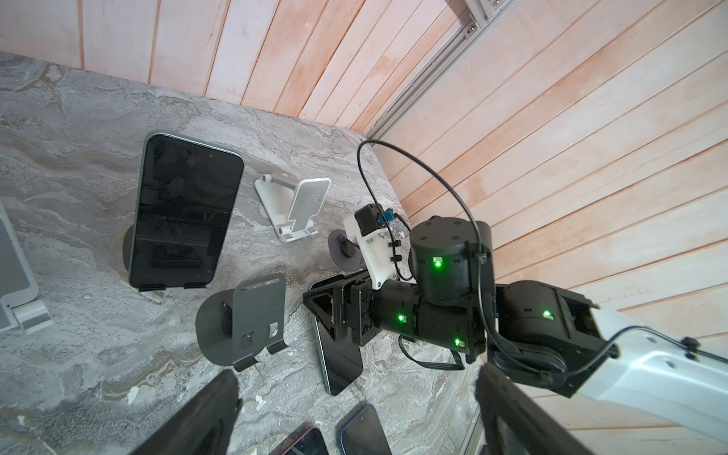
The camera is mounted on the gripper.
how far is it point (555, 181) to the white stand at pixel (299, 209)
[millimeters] 564
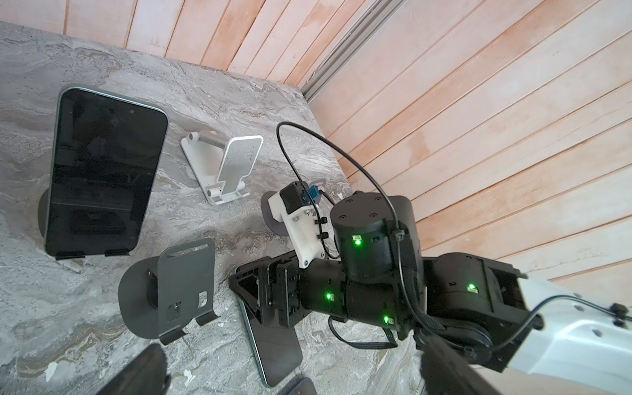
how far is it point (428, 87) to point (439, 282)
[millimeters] 527
